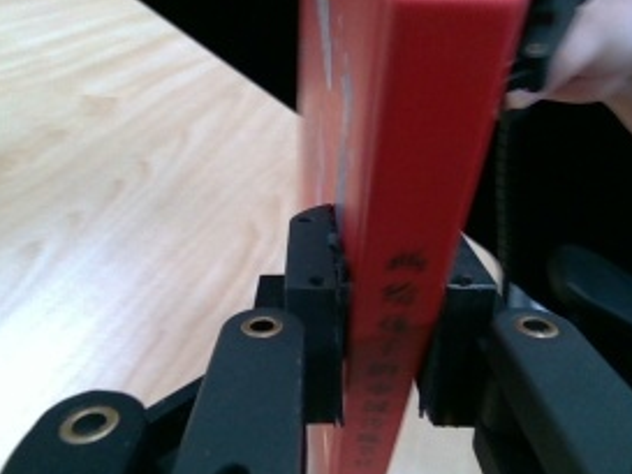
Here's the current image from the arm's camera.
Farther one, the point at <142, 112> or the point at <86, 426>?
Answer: The point at <142, 112> is deeper.
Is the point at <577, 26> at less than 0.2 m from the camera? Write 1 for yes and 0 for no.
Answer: 0
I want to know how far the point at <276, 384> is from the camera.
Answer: About 0.064 m from the camera.
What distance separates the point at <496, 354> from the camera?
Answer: Depth: 0.075 m.
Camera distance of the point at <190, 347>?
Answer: The camera is 0.318 m from the point at <190, 347>.
